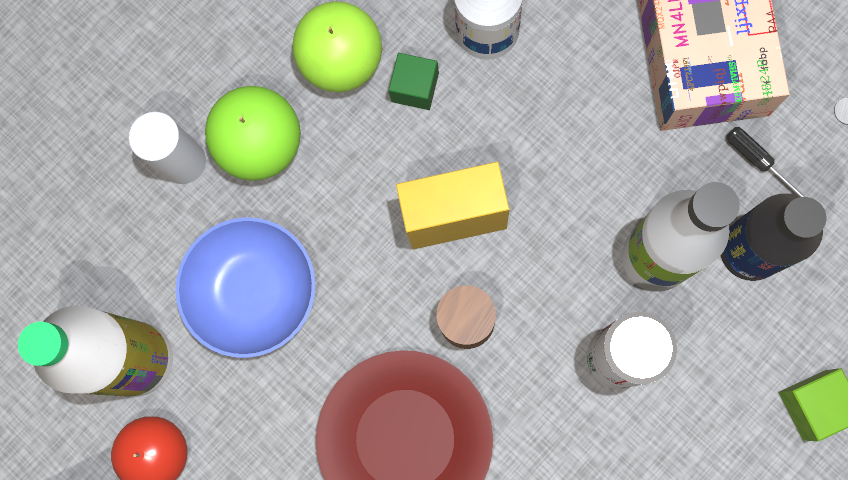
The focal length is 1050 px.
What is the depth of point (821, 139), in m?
0.918
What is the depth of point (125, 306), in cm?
92.6
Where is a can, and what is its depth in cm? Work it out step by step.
Position in the image: (632, 351)
Edges: (612, 323), (652, 382)
Size in pixels = sqrt((652 - 612)^2 + (382 - 323)^2) = 71 px
Physical size ≈ 5.1 cm
Distance from the camera = focal length * physical size / size in pixels = 1050 * 5.1 / 71 = 75.4 cm
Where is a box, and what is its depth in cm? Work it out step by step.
Position in the image: (454, 205)
Edges: (403, 216), (505, 194)
Size in pixels = sqrt((505 - 403)^2 + (216 - 194)^2) = 104 px
Physical size ≈ 8.3 cm
Distance from the camera = focal length * physical size / size in pixels = 1050 * 8.3 / 104 = 83.8 cm
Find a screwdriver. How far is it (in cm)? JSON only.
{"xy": [755, 154], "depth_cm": 90.3}
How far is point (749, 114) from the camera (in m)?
0.909
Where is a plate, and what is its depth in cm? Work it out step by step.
Position in the image: (404, 422)
Edges: (320, 415), (488, 415)
Size in pixels = 488 - 320 = 168 px
Physical size ≈ 14.2 cm
Distance from the camera = focal length * physical size / size in pixels = 1050 * 14.2 / 168 = 88.8 cm
